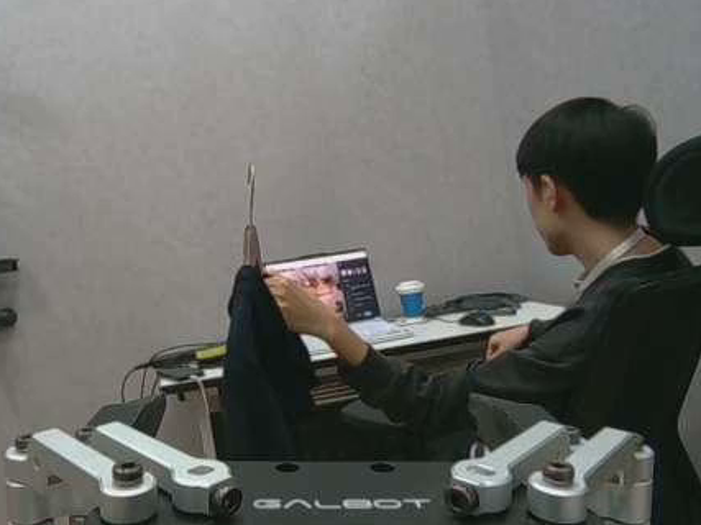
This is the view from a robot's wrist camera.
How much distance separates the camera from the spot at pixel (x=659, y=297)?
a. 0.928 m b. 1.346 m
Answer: a
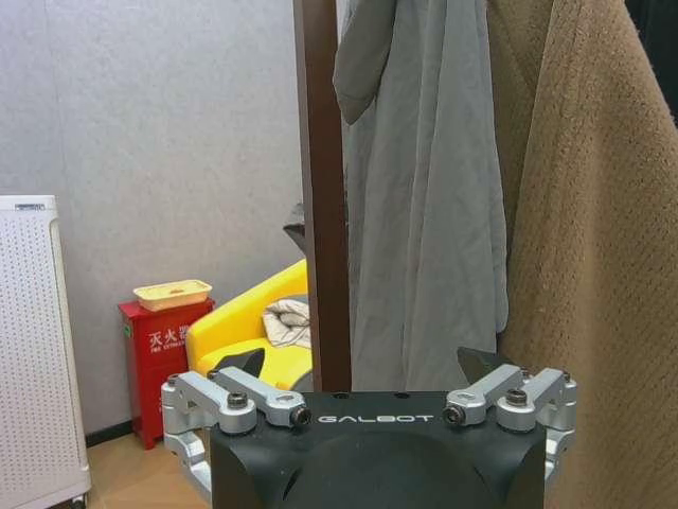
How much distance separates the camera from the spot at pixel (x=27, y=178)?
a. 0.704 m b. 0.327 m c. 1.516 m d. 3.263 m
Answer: c
